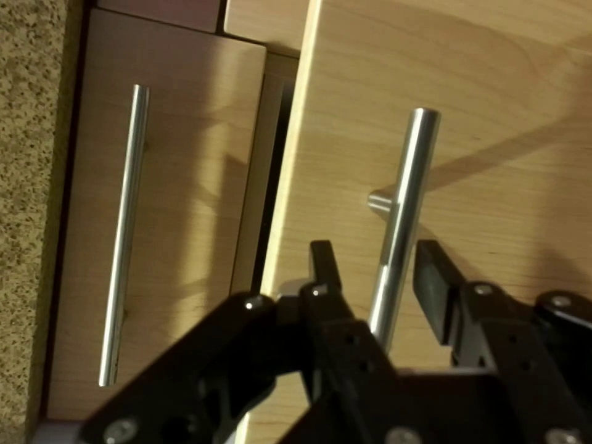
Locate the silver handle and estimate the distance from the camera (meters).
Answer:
[403, 210], 0.184 meters

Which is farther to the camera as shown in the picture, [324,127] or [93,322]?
[93,322]

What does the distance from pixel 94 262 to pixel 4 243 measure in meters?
0.060

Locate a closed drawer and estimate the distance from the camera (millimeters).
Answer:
[192, 184], 336 millimeters

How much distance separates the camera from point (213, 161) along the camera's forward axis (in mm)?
337

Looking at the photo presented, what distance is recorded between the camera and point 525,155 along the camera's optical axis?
21.4cm

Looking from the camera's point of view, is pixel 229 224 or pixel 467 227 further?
pixel 229 224

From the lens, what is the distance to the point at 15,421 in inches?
12.02

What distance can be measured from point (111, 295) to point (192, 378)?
9.48 inches

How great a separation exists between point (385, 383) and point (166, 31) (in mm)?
303

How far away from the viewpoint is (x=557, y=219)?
0.722ft

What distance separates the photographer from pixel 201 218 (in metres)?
0.342

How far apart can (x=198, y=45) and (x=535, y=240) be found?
250mm

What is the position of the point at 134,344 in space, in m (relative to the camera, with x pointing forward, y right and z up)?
(0.345, -0.123, -0.094)

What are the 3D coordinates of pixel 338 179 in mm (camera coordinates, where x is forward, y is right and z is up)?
(203, 19, 19)

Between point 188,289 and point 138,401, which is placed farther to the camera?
point 188,289

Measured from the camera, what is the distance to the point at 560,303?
0.389ft

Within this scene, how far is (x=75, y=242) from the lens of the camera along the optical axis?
32.4cm

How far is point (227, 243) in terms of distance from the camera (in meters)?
0.350
